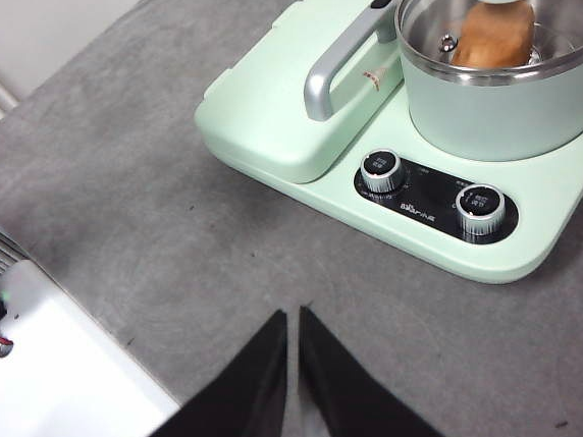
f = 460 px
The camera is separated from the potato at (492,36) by 33cm.
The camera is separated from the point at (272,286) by 43cm.
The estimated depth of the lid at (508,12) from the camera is 34cm.
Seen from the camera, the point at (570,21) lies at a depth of 34cm.
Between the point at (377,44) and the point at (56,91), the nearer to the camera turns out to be the point at (377,44).
